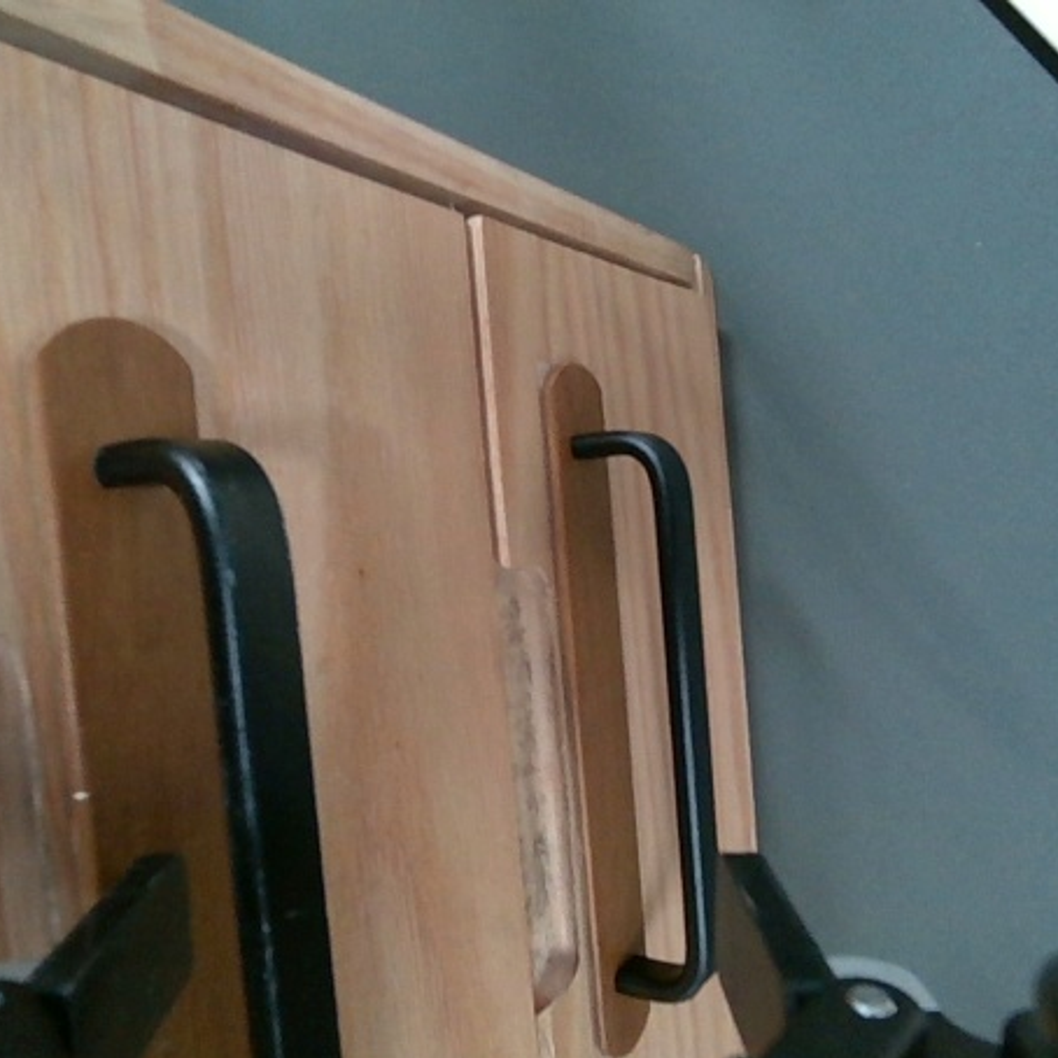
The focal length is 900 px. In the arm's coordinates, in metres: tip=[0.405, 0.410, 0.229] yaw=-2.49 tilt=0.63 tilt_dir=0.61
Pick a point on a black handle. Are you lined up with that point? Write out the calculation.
Black handle: pixel (658, 979)
Going straight down, the gripper lands at: (443, 868)
Gap right in the image ≈ -0.019 m, ignoring height (the point only appears right of the landing spot because of the viewpoint)
Gap up in the image ≈ -0.089 m
Image right, in the arm's axes = (cos(yaw), sin(yaw)) = (cos(-2.49), sin(-2.49)) = (-0.795, -0.606)
Image up, in the arm's axes = (-sin(yaw), cos(yaw)) = (0.606, -0.795)
Move = gap right * image right + gap up * image up = -0.019 * (-0.795, -0.606) + (-0.089) * (0.606, -0.795) = (-0.039, 0.082) m
New position = tip + move = (0.405, 0.410) + (-0.039, 0.082) = (0.366, 0.492) m
Distance to move = sqrt((-0.039)^2 + 0.082^2) = 0.091 m
Lined up (within 0.02 m)? 0.091 >= 0.02, so no
